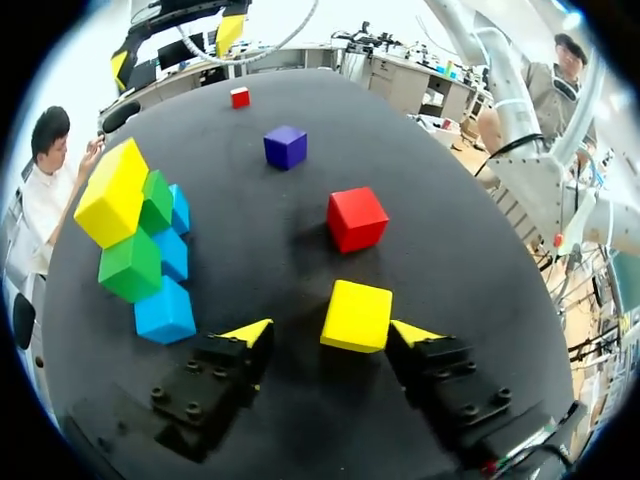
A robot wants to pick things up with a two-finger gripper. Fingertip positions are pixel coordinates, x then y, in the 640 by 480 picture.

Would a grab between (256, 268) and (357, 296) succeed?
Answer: No

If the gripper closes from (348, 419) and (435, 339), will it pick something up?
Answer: No

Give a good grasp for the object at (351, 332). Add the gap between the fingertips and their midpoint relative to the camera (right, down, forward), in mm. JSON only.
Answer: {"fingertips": [[307, 311], [394, 331]], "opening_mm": 53, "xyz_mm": [13, 46, 116]}

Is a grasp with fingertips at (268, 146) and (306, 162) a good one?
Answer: Yes

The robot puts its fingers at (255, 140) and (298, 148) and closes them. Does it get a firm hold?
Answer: No

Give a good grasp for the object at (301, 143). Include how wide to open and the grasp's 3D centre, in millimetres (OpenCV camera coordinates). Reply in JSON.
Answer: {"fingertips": [[256, 155], [316, 152]], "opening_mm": 63, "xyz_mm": [-44, -93, 198]}

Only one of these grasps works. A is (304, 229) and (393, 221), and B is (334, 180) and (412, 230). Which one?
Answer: A

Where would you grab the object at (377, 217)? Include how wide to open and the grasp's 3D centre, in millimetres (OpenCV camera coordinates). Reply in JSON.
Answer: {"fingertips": [[303, 235], [397, 221]], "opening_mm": 74, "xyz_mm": [18, -12, 153]}

